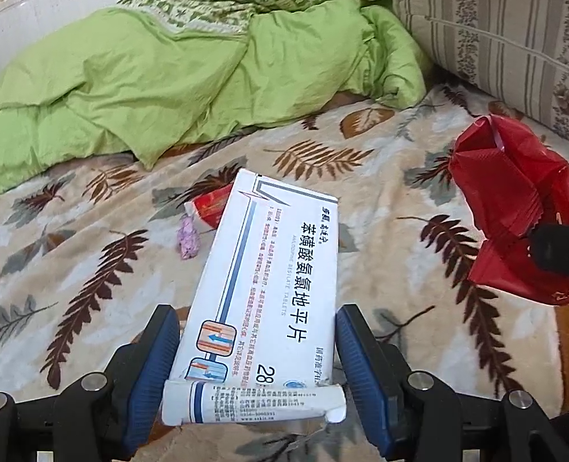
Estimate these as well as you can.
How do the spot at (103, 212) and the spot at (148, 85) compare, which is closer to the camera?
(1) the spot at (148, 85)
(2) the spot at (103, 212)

(2) the spot at (103, 212)

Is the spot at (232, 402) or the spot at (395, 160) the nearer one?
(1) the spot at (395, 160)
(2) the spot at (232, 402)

(2) the spot at (232, 402)

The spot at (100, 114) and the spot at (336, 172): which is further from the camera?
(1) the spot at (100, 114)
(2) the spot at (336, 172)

(1) the spot at (100, 114)

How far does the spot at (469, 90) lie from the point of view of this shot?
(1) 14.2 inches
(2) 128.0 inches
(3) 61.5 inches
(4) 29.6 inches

(4) 29.6 inches

